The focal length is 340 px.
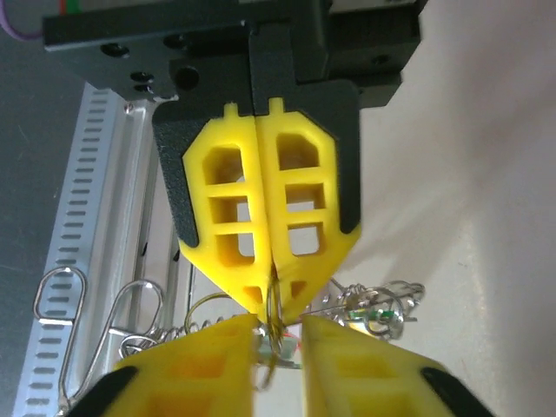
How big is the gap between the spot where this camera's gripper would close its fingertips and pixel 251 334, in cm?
1.8

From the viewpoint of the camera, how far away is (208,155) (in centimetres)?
8.9

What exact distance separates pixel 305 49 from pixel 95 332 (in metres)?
0.287

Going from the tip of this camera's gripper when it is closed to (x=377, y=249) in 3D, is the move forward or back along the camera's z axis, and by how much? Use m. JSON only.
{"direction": "forward", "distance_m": 0.198}

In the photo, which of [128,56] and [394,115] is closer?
[128,56]

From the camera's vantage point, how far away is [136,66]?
0.306ft

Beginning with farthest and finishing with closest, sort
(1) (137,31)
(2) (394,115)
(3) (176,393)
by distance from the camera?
(2) (394,115), (1) (137,31), (3) (176,393)

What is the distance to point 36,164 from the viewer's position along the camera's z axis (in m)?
0.327

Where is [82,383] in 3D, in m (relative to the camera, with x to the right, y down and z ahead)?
(-0.151, 0.137, 0.264)

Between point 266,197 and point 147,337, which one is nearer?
point 266,197

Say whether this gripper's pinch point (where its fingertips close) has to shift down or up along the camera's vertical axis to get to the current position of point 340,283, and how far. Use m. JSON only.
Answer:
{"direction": "down", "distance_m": 0.029}

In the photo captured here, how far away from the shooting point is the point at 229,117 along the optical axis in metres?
0.086

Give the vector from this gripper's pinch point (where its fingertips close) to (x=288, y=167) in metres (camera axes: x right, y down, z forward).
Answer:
(0.002, -0.045, 0.004)

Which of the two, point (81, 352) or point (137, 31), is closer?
point (137, 31)

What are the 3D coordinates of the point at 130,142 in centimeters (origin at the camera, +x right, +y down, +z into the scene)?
(-14.2, -6.5, 33.2)

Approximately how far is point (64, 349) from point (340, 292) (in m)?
0.229

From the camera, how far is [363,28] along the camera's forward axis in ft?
0.316

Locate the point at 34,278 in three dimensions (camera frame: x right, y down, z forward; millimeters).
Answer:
(-211, 61, 294)

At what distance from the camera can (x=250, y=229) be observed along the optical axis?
0.304ft

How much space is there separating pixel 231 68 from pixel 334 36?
32 millimetres

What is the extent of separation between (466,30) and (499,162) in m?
0.153

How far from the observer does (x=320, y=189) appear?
3.61 inches

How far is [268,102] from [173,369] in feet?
0.206

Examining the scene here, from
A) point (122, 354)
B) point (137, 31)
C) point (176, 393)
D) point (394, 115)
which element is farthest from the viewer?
point (394, 115)

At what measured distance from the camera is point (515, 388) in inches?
10.05

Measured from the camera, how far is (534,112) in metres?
0.326

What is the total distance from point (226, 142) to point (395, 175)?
256 millimetres
